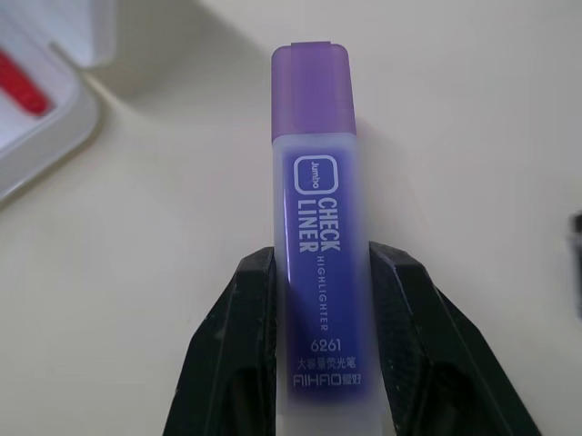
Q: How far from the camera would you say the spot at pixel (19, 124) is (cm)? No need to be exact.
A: Approximately 14 cm.
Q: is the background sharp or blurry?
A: pretty blurry
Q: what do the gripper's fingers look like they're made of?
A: they look like they're made of black plastic or rubber.
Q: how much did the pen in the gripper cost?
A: can't tell from the photo
